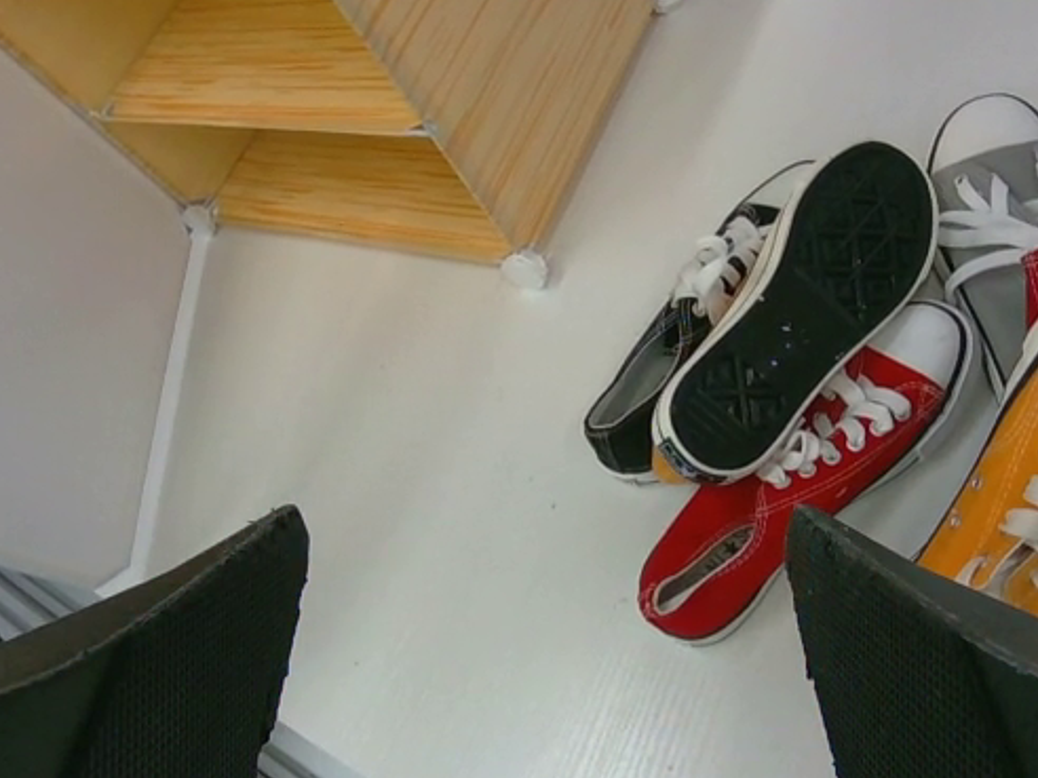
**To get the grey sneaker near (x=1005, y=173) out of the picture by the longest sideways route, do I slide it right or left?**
left

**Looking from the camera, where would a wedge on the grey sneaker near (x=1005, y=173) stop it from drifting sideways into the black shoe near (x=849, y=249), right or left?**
left

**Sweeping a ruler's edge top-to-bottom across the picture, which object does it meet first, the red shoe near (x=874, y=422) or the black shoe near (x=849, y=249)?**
the black shoe

